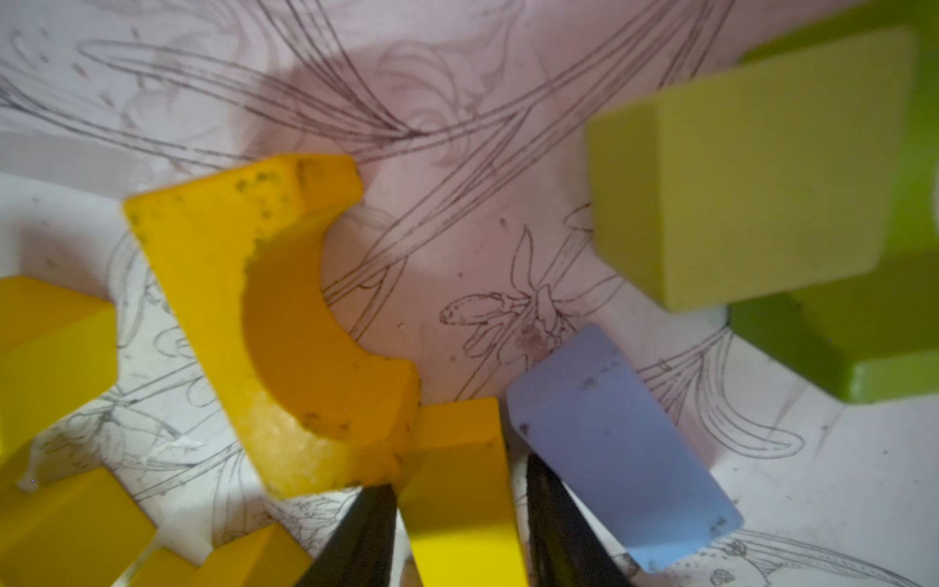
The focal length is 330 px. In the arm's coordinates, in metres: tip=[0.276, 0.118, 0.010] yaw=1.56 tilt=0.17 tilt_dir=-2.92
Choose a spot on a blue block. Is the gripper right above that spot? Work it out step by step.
Blue block: at (619, 446)
Where the gripper would land: (463, 476)
Offset right in the image ≈ 0.037 m
Offset up in the image ≈ 0.020 m
Image right, in the arm's axes = (cos(yaw), sin(yaw)) = (cos(1.56), sin(1.56)) = (0.011, 1.000)
Image up, in the arm's axes = (-sin(yaw), cos(yaw)) = (-1.000, 0.011)
Move = offset right × image right + offset up × image up = 0.037 × (0.011, 1.000) + 0.020 × (-1.000, 0.011) = (-0.020, 0.037) m
New position = tip + move = (0.276, 0.118) + (-0.020, 0.037) = (0.256, 0.155) m
Distance to move = √((-0.020)² + 0.037²) = 0.042 m
Lined up (within 0.02 m)? 0.042 ≥ 0.02, so no
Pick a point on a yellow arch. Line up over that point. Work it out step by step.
Yellow arch: at (285, 326)
Where the gripper would land: (463, 476)
Offset right in the image ≈ -0.036 m
Offset up in the image ≈ 0.050 m
Image right, in the arm's axes = (cos(yaw), sin(yaw)) = (cos(1.56), sin(1.56)) = (0.011, 1.000)
Image up, in the arm's axes = (-sin(yaw), cos(yaw)) = (-1.000, 0.011)
Move = offset right × image right + offset up × image up = -0.036 × (0.011, 1.000) + 0.050 × (-1.000, 0.011) = (-0.050, -0.035) m
New position = tip + move = (0.276, 0.118) + (-0.050, -0.035) = (0.226, 0.083) m
Distance to move = √((-0.050)² + (-0.035)²) = 0.061 m
Lined up before the move (within 0.02 m)? 0.061 ≥ 0.02, so no
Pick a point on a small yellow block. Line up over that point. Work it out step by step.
Small yellow block: at (458, 438)
Where the gripper would land: (463, 476)
Offset right in the image ≈ 0.000 m
Offset up in the image ≈ 0.018 m
Image right, in the arm's axes = (cos(yaw), sin(yaw)) = (cos(1.56), sin(1.56)) = (0.011, 1.000)
Image up, in the arm's axes = (-sin(yaw), cos(yaw)) = (-1.000, 0.011)
Move = offset right × image right + offset up × image up = 0.000 × (0.011, 1.000) + 0.018 × (-1.000, 0.011) = (-0.018, 0.000) m
New position = tip + move = (0.276, 0.118) + (-0.018, 0.000) = (0.258, 0.118) m
Distance to move = √((-0.018)² + 0.000²) = 0.018 m
Lined up before the move (within 0.02 m)? 0.018 < 0.02, so yes
